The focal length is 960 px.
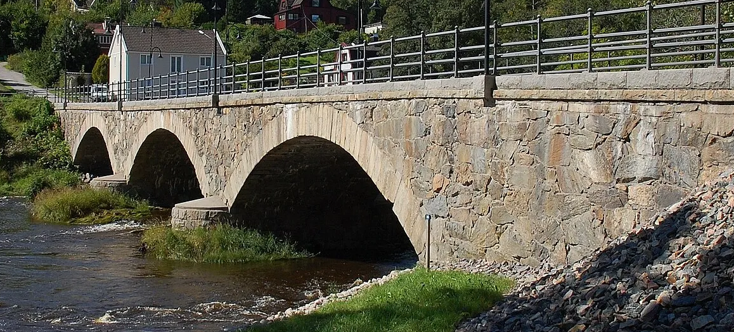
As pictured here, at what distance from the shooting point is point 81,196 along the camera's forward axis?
30554 mm

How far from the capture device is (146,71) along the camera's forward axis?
6078 centimetres

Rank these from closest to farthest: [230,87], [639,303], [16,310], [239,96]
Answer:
[639,303]
[16,310]
[239,96]
[230,87]

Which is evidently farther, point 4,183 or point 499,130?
point 4,183

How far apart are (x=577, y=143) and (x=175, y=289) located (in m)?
8.92

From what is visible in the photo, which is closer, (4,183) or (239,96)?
(239,96)

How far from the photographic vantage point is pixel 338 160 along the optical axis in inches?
911

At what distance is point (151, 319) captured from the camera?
14870mm

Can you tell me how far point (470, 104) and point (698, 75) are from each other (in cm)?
430

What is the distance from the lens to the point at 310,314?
1202 cm

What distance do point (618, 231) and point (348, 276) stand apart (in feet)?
31.1

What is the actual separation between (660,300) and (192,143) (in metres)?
21.5

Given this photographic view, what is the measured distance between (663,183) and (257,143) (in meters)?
13.3

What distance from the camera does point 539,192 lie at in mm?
12488

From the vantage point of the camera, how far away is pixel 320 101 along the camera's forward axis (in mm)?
19118

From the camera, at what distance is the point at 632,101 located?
1092 centimetres

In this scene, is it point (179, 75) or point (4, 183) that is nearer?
point (179, 75)

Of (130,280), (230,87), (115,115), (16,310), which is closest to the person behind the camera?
(16,310)

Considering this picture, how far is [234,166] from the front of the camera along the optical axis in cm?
2410

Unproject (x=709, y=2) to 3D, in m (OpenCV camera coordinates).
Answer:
(3.61, -1.73, 10.32)

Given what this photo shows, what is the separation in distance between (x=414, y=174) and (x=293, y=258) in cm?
751

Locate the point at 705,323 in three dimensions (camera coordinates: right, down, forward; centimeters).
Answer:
(245, 114, 713)

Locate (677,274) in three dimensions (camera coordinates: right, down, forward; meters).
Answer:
(2.55, 0.89, 8.05)
